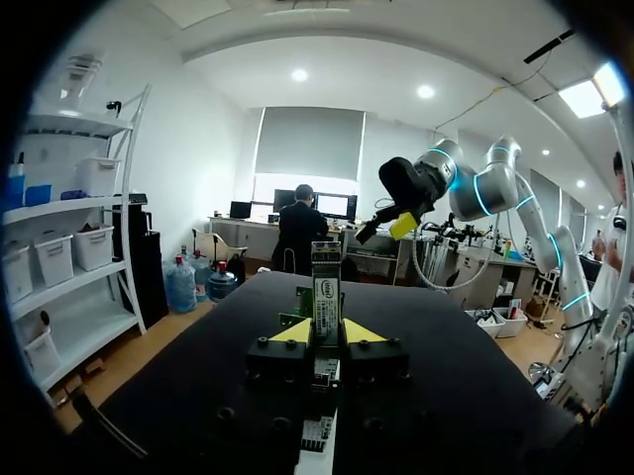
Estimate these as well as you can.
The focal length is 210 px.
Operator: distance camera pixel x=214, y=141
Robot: 2.28m
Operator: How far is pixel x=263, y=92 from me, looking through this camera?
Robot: 2.27m
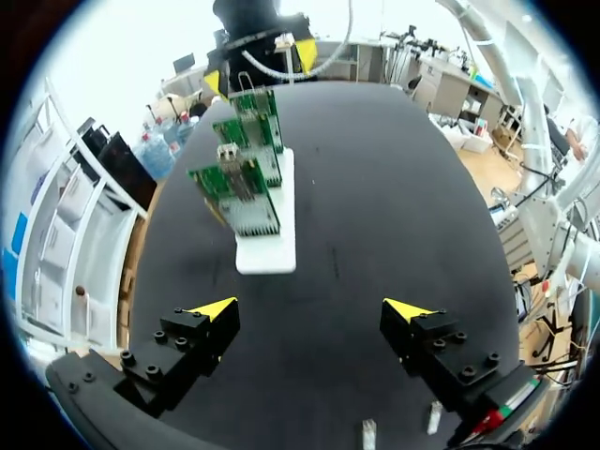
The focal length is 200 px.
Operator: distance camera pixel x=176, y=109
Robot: 1.36m
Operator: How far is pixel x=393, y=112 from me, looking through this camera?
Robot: 0.43m
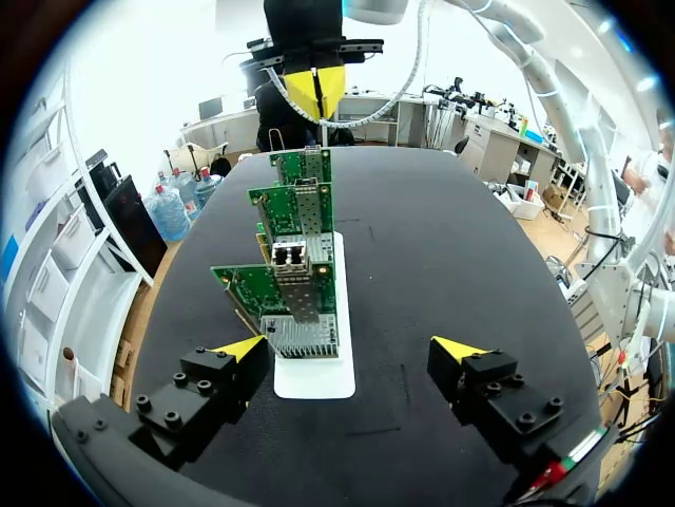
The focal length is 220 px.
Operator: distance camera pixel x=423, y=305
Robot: 0.26m
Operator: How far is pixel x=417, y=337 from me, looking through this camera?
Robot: 0.23m
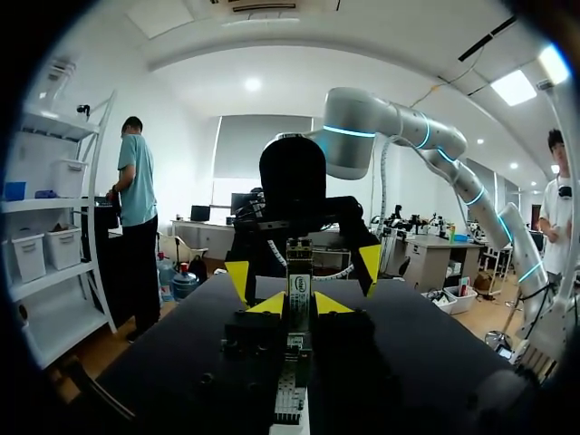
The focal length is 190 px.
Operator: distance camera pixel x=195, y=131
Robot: 2.60m
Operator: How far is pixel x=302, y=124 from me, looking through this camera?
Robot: 2.87m
